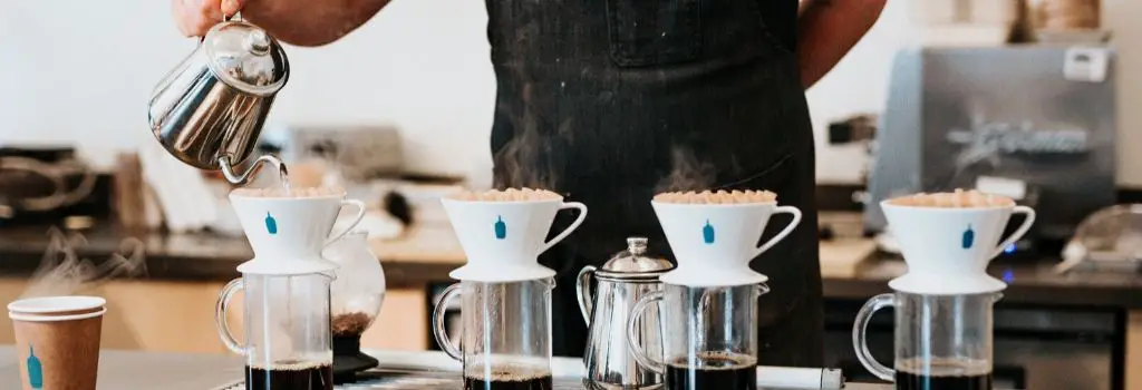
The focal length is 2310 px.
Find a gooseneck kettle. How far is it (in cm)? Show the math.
Position in the image: (221, 99)
Edges: (189, 163), (257, 27)
Apparent span = sqrt((257 - 189)^2 + (163 - 27)^2) = 152 px
Actual span: about 14.9 cm
Depth = focal length * actual span / apparent span = 2310 * 14.9 / 152 = 226.4 cm
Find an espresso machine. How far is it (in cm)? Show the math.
Position in the image: (1002, 133)
Edges: (881, 128), (1113, 137)
Apparent span = sqrt((1113 - 881)^2 + (137 - 128)^2) = 232 px
Actual span: about 37.3 cm
Depth = focal length * actual span / apparent span = 2310 * 37.3 / 232 = 371.4 cm
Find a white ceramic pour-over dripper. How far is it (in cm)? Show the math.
Position in the image: (950, 245)
Edges: (900, 251), (1031, 227)
Apparent span = sqrt((1031 - 900)^2 + (251 - 227)^2) = 133 px
Actual span: about 11.3 cm
Depth = focal length * actual span / apparent span = 2310 * 11.3 / 133 = 196.3 cm
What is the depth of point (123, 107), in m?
4.506
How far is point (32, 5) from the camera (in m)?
4.510
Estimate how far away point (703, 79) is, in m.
2.486
